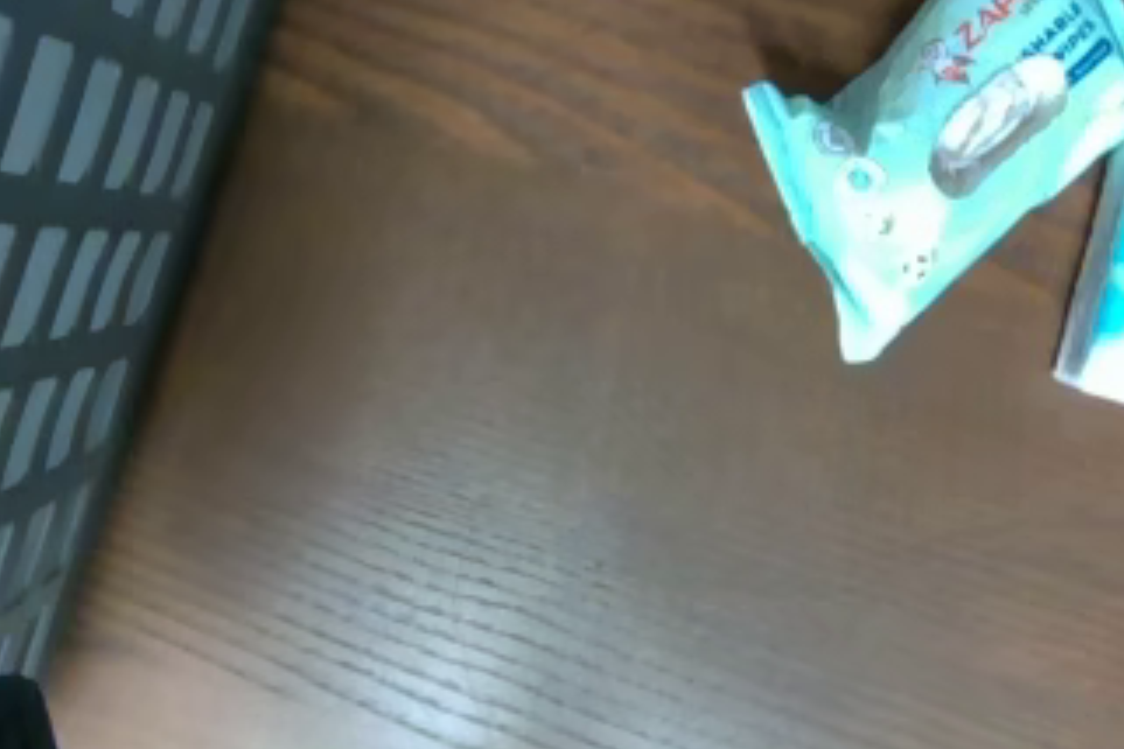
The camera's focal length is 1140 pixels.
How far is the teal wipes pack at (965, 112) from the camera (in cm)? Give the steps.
True size ~ 10.3 cm
Opposite edges: (798, 233), (1122, 0)
Apparent size = sqrt((1122 - 798)**2 + (233 - 0)**2) = 399 px
Distance = focal length * true size / apparent size = 1140 * 10.3 / 399 = 29.4 cm
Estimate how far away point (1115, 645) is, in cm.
33.7
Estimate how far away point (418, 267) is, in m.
0.35
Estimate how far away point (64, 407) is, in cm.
28.0
